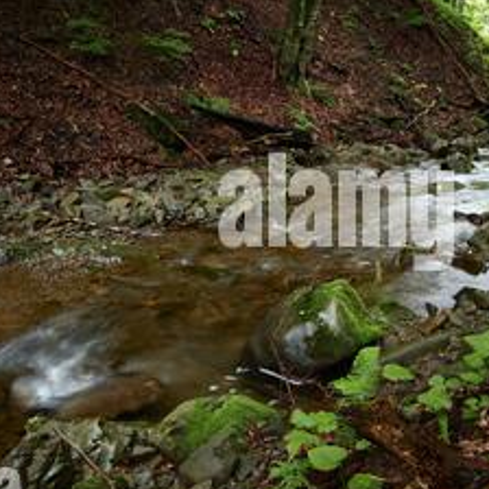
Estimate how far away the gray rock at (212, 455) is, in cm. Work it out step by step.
Opposite edges: (181, 477), (238, 438)
Actual size ~ 37.6 cm
Size in the image = sqrt((238 - 181)**2 + (477 - 438)**2) = 69 px
Focal length ~ 650 px
Depth = focal length * actual size / size in the image = 650 * 37.6 / 69 = 354.2 cm
